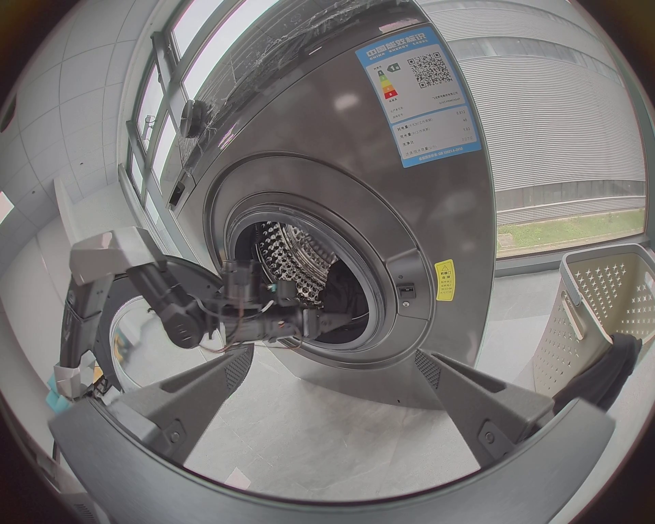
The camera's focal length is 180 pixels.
From where the picture was taken, the surface at 416,156 is about 121 mm away.
From where the picture was taken, the surface at 386,266 is about 201 mm away.
From where the picture was taken, the surface at 381,169 is about 139 mm away.
From where the picture was taken, the surface at 338,150 is about 144 mm away.
From where the picture was taken, the surface at 358,172 is about 149 mm away.
From where the picture was taken, the surface at 387,219 is about 166 mm away.
The photo places the surface at 445,273 at a depth of 162 mm.
The Euclidean distance from the surface at 386,266 to the surface at 416,156 measures 121 mm.
